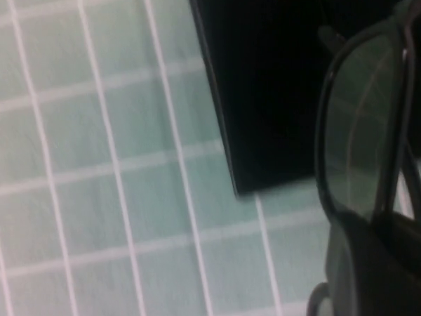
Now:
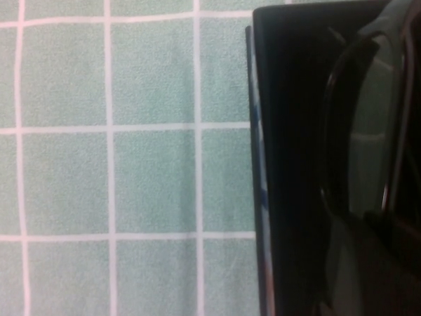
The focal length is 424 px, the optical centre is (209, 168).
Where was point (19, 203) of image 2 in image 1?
[31, 99]
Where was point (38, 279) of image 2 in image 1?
[55, 155]
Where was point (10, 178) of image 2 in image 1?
[21, 80]
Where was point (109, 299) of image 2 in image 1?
[113, 160]
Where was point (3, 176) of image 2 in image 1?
[15, 80]
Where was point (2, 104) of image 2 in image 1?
[6, 26]
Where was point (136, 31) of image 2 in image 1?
out of view
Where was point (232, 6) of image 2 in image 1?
out of view
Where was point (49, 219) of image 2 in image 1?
[57, 107]
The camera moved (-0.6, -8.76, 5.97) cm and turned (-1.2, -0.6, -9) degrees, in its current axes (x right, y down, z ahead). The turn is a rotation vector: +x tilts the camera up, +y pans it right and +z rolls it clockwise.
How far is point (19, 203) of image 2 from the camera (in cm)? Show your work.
Match in image 1: (31, 99)
Lens distortion: small
With the camera's turn undone = (31, 99) rotated by (1.2, 0.6, 9) degrees = (49, 63)
Shift in y = 63 − 203 = -140 px
Pixels from centre = 63 − 168 = -105 px
Depth = (focal length × move down − pixels from centre × move ahead) ÷ shift = (424 × (-8.76) − (-105) × 5.97) ÷ (-140) = (-3714.24 − (-626.85)) ÷ (-140) = -3087.39 ÷ (-140) = 22.1 cm
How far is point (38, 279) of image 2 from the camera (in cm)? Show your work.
Match in image 1: (55, 155)
Lens distortion: small
With the camera's turn undone = (55, 155) rotated by (1.2, 0.6, 9) degrees = (64, 123)
Shift in y = 123 − 279 = -156 px
Pixels from centre = 123 − 168 = -45 px
Depth = (focal length × move down − pixels from centre × move ahead) ÷ shift = (424 × (-8.76) − (-45) × 5.97) ÷ (-156) = (-3714.24 − (-268.65)) ÷ (-156) = -3445.59 ÷ (-156) = 22.1 cm
